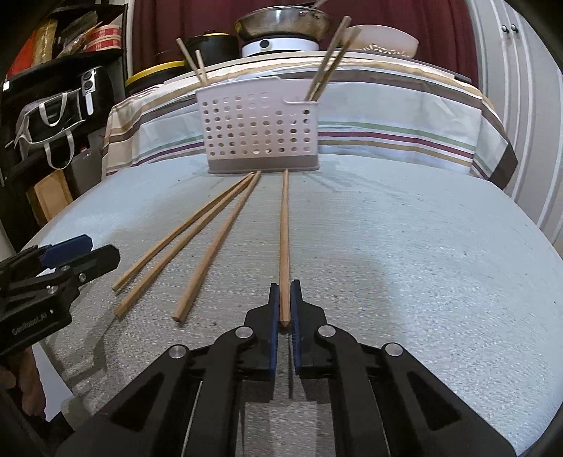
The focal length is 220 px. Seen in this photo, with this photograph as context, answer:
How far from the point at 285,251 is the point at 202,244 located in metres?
0.076

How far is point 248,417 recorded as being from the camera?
7.5 centimetres

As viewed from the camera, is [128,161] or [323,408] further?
[128,161]

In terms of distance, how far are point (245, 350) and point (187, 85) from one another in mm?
635

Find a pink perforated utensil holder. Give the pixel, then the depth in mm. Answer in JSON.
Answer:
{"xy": [260, 130], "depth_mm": 286}

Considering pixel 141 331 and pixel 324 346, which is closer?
pixel 324 346

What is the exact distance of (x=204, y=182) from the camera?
304 mm

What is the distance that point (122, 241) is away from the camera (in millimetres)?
193

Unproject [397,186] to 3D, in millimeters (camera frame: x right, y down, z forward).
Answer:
(155, -69, 259)

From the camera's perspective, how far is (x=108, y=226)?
0.225 metres

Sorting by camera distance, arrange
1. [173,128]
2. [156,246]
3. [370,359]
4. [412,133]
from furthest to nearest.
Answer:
[173,128], [412,133], [156,246], [370,359]

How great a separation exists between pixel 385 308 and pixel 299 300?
0.194 ft

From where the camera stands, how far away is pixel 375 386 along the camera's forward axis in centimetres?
5.6

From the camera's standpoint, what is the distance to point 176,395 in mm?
44

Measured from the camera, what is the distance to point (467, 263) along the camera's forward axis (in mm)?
137

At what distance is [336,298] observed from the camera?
0.129 metres

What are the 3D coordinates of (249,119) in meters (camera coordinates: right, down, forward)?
(-0.050, -0.170, 0.276)

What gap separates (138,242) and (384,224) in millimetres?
249
